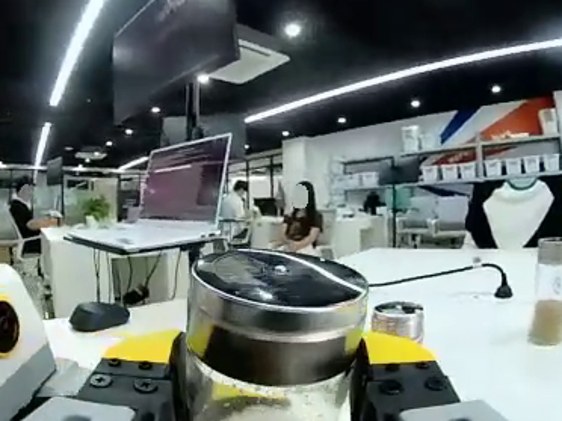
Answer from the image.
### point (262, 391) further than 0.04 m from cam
yes

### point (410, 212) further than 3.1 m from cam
yes

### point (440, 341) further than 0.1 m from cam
yes

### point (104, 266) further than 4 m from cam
no

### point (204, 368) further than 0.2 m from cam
no

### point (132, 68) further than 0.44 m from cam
yes

